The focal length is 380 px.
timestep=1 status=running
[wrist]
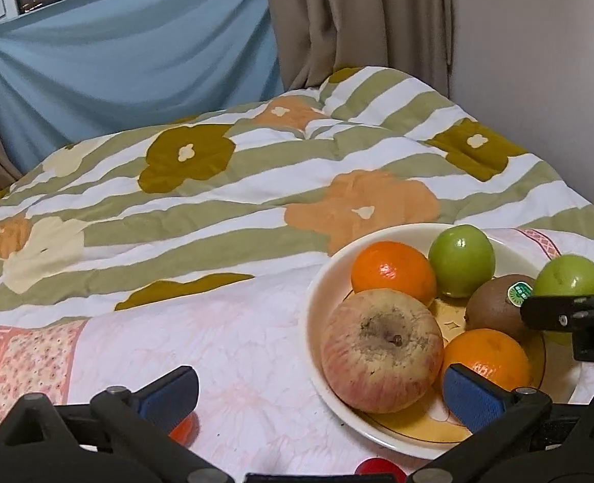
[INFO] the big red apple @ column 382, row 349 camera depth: 18.8 cm
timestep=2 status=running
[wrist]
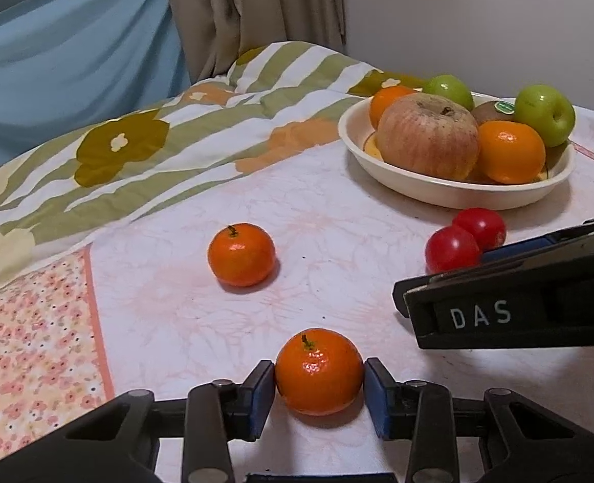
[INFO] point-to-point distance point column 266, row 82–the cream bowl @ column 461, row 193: 99.9 cm
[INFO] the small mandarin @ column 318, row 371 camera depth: 13.3 cm
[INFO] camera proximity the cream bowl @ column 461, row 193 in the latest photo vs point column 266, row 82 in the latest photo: The cream bowl @ column 461, row 193 in the latest photo
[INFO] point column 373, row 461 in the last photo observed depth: 13.6 cm
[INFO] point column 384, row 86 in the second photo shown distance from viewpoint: 91.9 cm
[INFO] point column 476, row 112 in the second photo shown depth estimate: 29.7 cm
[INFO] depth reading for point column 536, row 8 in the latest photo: 69.7 cm
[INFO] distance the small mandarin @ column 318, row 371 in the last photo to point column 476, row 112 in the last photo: 27.5 cm
